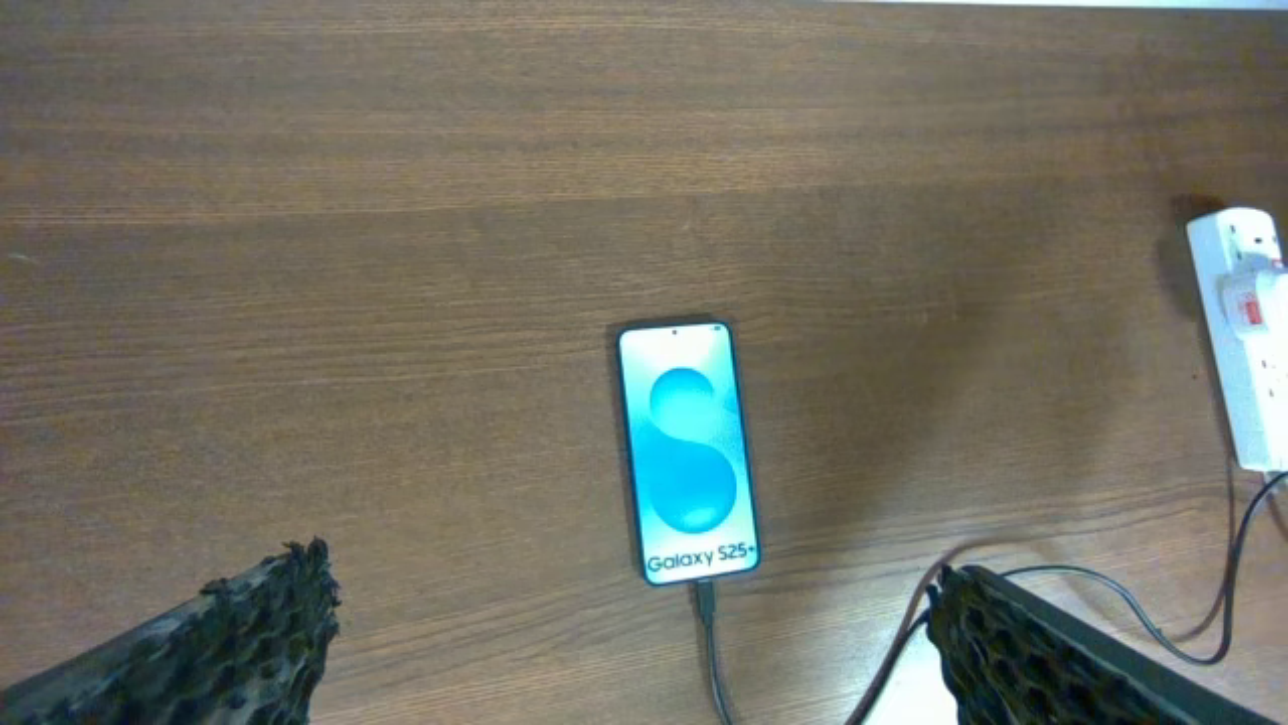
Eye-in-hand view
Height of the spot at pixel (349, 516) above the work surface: 0 millimetres
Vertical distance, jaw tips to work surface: 308 millimetres
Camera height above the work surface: 405 millimetres
